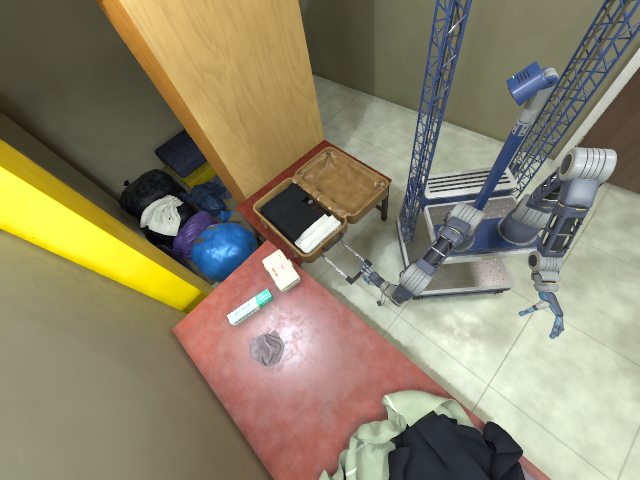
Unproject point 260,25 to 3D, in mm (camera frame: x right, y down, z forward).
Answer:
(-308, -1109, 1390)

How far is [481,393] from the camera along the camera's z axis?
151.2cm

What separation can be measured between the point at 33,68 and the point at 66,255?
2029mm

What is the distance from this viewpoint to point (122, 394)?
66.7 cm

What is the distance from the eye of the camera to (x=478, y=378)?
1549 mm

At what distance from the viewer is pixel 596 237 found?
6.017ft

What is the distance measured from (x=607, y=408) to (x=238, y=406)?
1850mm

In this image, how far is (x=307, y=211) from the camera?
65.02 inches

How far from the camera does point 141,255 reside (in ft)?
3.941

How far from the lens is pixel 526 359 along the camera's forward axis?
1.555 meters

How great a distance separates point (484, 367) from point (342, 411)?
108.3cm

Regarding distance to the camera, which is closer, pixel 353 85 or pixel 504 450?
pixel 504 450

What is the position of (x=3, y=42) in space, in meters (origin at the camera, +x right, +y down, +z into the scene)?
(-2.146, -1.339, 1.823)

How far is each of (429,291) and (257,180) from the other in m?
1.387

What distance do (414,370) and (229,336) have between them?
76.0 cm

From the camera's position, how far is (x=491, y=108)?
2255 mm

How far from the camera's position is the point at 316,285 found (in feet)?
3.976

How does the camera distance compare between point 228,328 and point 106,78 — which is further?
point 106,78

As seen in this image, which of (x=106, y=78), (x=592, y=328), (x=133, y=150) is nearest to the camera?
(x=592, y=328)

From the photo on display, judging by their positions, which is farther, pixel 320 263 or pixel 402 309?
pixel 320 263

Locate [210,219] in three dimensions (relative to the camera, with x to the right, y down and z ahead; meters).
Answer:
(-0.919, -0.172, 2.257)

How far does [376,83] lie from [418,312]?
2.425 metres

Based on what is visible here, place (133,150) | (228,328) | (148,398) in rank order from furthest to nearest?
(133,150), (228,328), (148,398)
